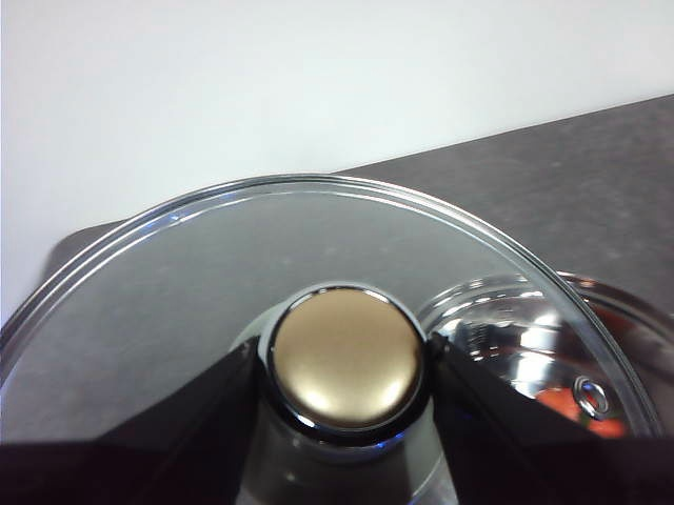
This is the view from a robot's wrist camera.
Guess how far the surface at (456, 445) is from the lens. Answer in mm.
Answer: about 112 millimeters
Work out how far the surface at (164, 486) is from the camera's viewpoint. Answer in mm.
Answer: about 79 millimeters
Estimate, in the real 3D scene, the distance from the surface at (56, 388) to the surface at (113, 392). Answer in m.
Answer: about 0.071 meters
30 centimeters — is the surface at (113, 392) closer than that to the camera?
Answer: no
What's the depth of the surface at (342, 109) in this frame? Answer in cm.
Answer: about 79.7 centimeters
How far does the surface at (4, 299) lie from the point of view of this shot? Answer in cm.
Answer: about 85.4 centimeters
